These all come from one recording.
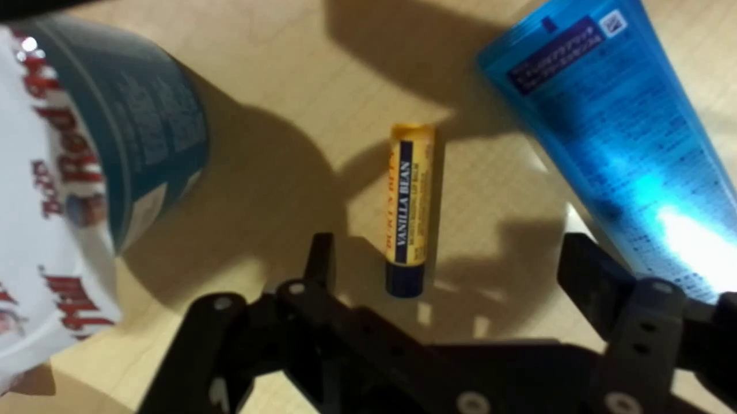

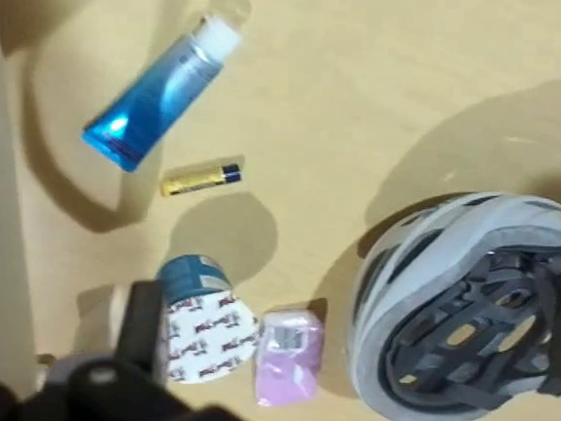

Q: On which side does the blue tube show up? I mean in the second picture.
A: left
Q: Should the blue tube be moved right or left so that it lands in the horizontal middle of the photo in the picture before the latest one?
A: left
